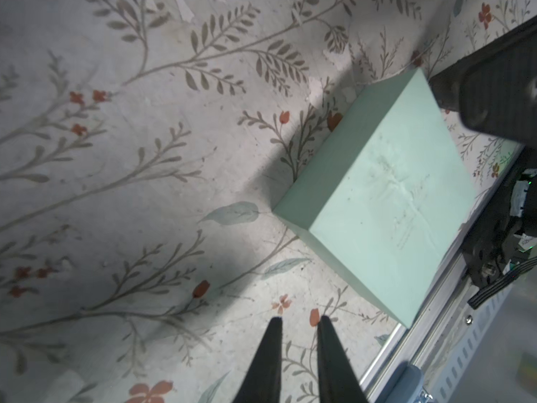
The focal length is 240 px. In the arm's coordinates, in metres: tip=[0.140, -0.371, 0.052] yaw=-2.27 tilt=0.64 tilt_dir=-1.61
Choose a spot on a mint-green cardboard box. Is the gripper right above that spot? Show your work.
Mint-green cardboard box: pixel (378, 202)
Spot straight below the gripper: (263, 291)
Gap right in the image ≈ 0.040 m
Gap up in the image ≈ 0.044 m
Image right, in the arm's axes = (cos(yaw), sin(yaw)) = (cos(-2.27), sin(-2.27)) = (-0.644, -0.765)
Image up, in the arm's axes = (-sin(yaw), cos(yaw)) = (0.765, -0.644)
Move = gap right × image right + gap up × image up = 0.040 × (-0.644, -0.765) + 0.044 × (0.765, -0.644) = (0.008, -0.059) m
Goal = tip + move = (0.140, -0.371) + (0.008, -0.059) = (0.148, -0.430) m
Distance to move = √(0.008² + (-0.059)²) = 0.060 m
Lined up (within 0.02 m)? 0.060 ≥ 0.02, so no
